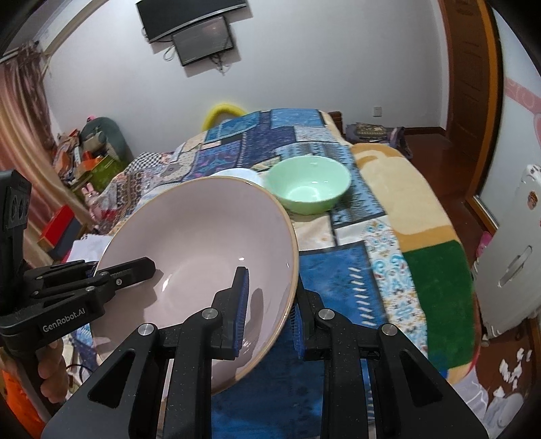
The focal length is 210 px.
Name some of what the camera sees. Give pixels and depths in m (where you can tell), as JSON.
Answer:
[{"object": "white bowl", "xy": [243, 176]}, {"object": "green bowl", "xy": [308, 189], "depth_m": 0.393}]

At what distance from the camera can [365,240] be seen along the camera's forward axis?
0.268m

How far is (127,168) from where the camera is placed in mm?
940

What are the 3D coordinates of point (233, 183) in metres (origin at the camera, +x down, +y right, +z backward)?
(-0.029, -0.022, -0.147)

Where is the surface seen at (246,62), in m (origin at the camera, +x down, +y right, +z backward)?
(-1.152, -0.128, -1.153)

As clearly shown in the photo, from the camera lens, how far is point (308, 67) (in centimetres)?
118.6

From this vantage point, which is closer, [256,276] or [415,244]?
[256,276]

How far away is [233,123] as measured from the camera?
2.716ft

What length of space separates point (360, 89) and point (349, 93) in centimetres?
10.2

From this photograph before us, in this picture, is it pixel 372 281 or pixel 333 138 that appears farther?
pixel 333 138

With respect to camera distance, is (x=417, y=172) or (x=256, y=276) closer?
(x=256, y=276)

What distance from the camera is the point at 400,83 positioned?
3.919ft

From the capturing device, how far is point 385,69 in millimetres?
1125

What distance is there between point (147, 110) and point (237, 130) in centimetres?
113.0

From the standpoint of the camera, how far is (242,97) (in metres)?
1.352

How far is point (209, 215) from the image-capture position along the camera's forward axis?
0.540 ft

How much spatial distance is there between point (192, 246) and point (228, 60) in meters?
1.537

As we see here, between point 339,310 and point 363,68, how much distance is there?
1.757 metres
